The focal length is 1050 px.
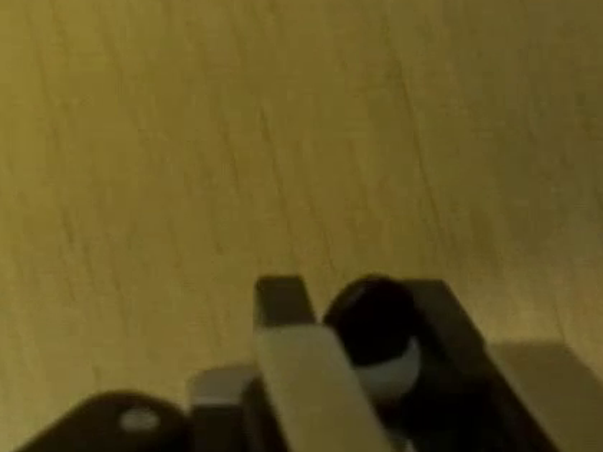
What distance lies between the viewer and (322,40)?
26.3cm

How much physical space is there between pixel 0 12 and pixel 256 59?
6.8 centimetres

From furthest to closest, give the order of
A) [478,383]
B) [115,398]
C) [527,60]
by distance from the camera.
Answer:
[527,60] > [478,383] > [115,398]

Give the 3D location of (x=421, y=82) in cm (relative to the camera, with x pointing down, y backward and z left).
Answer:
(-3.5, -26.2, -2.8)

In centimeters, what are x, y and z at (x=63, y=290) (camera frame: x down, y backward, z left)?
(1.7, -26.9, 6.2)

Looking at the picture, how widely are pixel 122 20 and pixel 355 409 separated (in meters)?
0.17

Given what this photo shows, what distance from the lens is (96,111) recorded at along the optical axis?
0.875 ft

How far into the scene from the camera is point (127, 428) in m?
0.11

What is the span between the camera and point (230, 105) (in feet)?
0.87

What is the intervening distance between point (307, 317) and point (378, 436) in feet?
0.14

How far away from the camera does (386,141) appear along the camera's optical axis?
0.862 feet

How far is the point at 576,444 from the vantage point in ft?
0.40

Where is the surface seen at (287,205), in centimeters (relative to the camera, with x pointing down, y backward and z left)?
(-0.5, -26.5, 0.4)

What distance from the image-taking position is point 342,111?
0.863 feet

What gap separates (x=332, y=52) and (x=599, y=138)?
0.07 meters

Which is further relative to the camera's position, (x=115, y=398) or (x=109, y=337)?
(x=109, y=337)

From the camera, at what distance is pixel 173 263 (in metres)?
0.27

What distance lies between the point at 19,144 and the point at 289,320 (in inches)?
5.55

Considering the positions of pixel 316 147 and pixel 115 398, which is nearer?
pixel 115 398

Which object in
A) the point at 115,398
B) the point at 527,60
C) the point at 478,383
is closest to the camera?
the point at 115,398

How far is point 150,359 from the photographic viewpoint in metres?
0.27

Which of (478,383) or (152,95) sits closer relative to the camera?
(478,383)

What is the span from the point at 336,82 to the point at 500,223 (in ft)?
0.17
